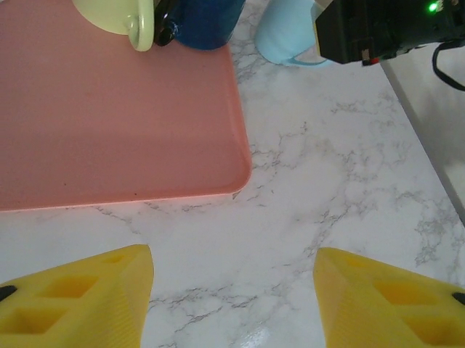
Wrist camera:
If the yellow mug at <125, 17> were shoved straight toward the navy mug at <202, 25>, which way would it slide in the camera's view, right or left?
(A) left
(B) right
(B) right

If the camera photo were rotated 180 degrees, which side of the navy mug at <202, 25> would the yellow mug at <125, 17> appear on: left or right?
(A) left
(B) right
(B) right

